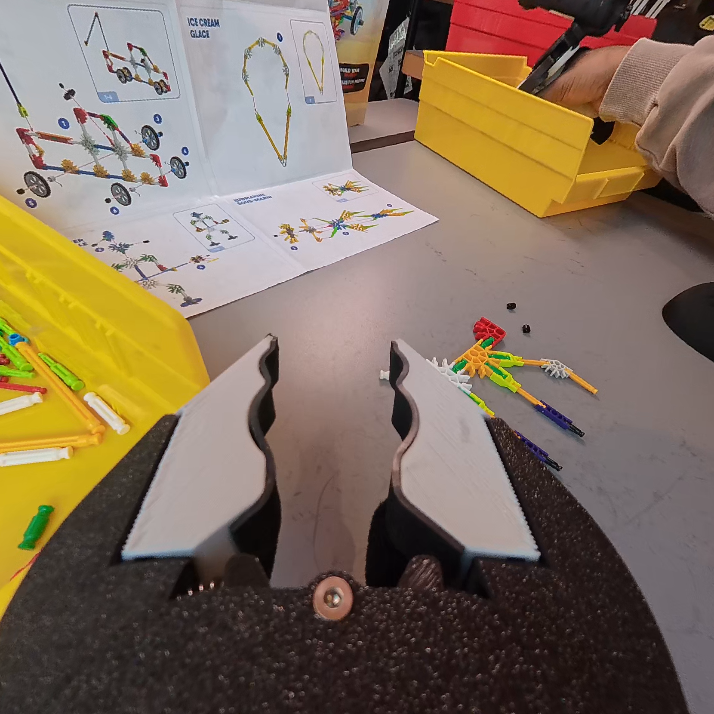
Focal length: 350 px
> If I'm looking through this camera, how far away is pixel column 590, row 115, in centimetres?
Pixel column 590, row 115 sits about 49.6 cm away.
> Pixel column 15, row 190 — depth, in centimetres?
That's 25.6 cm.
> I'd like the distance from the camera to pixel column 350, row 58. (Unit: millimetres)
It's about 512 mm away.
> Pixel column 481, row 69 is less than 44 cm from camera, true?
No.
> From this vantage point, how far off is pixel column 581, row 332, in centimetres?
It's about 30.7 cm away.
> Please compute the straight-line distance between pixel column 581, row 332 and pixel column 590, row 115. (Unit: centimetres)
36.7 cm or so.
